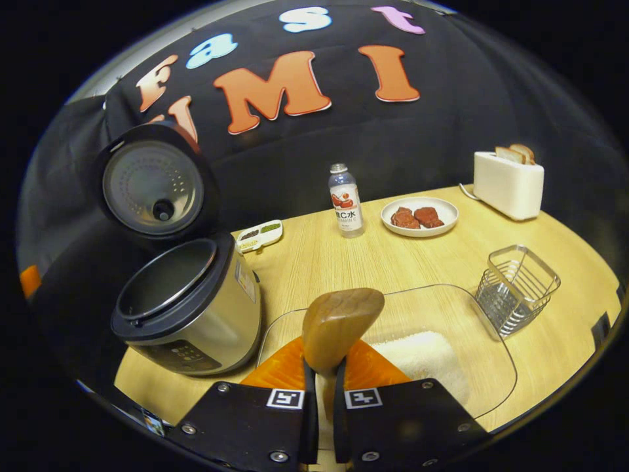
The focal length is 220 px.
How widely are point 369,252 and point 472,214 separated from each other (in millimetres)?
323

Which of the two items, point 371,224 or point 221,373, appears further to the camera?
point 371,224

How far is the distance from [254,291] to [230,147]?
0.60 m

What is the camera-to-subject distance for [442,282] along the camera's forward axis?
11.51 inches

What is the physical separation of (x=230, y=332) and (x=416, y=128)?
78.1 cm

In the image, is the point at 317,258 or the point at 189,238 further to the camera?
the point at 317,258

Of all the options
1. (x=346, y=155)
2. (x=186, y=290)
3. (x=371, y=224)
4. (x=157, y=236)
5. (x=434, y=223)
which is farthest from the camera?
(x=346, y=155)

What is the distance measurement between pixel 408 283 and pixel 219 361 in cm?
31.6

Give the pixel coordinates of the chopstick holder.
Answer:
[514, 288]

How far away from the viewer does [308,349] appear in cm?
9.0

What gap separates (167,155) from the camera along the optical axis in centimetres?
22.7

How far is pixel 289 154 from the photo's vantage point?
65.3cm

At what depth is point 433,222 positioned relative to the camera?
0.44 metres

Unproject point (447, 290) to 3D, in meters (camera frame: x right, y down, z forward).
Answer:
(0.208, 0.096, 0.274)

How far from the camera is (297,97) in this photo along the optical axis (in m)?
0.54

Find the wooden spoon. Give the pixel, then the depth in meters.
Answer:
[337,324], 0.081 meters

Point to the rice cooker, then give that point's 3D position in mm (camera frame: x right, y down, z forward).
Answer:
(183,308), at (-140, 86, 180)

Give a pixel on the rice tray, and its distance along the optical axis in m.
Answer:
(426, 354), 0.187 m

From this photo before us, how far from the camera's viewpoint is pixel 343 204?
467mm

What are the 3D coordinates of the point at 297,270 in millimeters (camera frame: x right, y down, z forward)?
(-38, 85, 453)

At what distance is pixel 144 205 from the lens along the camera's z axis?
0.902 ft
